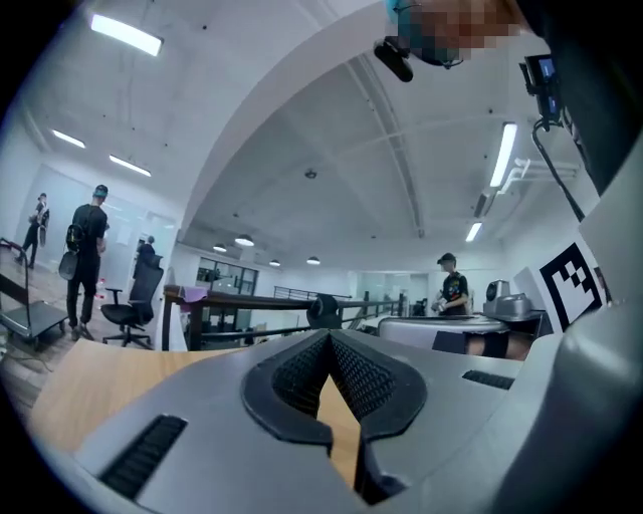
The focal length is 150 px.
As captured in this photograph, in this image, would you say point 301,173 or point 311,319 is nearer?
point 311,319

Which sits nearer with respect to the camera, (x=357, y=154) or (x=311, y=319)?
(x=311, y=319)

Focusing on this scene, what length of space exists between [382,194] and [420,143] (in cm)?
153.6

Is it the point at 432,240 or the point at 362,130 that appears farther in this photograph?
the point at 432,240

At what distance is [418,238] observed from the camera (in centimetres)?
508.7

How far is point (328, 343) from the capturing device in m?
0.10

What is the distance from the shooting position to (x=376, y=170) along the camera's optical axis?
2.64m

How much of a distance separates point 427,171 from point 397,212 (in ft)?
5.46

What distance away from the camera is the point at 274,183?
3279 mm

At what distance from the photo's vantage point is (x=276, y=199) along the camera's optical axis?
3.86 meters

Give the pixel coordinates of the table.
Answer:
(91, 376)

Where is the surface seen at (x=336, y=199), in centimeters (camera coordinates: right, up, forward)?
(29.2, 143.7, 371.0)

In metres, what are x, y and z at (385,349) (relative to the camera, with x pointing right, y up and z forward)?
(0.033, -0.051, 0.070)

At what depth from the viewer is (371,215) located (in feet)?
13.95

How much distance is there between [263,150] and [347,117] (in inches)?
62.76

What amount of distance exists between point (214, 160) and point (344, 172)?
2350 millimetres

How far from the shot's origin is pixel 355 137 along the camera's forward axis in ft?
6.69

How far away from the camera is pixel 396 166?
2.36 meters
